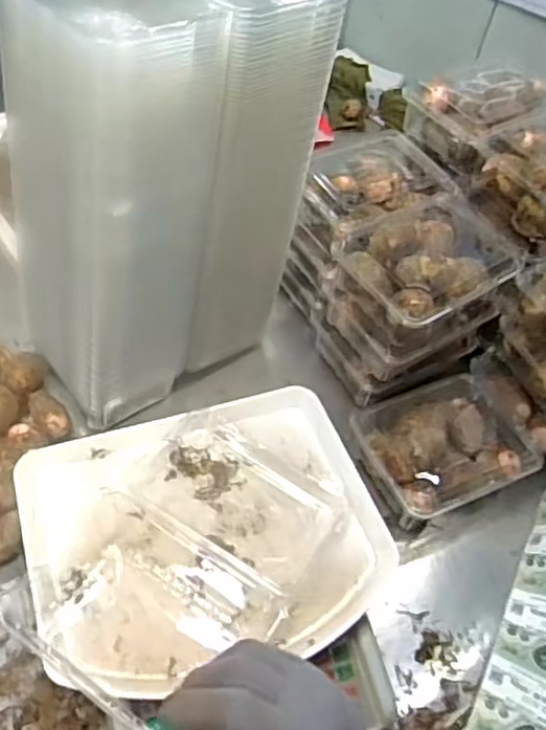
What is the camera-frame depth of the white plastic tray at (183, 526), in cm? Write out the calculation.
Opposite edges: (31, 602), (380, 512)
Actual span across the view ≈ 31.2 cm
Span in the image = √((380 - 31)² + (602 - 512)²) = 360 px
Focal length ≈ 690 px
Depth = focal length × actual span / span in the image = 690 × 31.2 / 360 = 59.8 cm
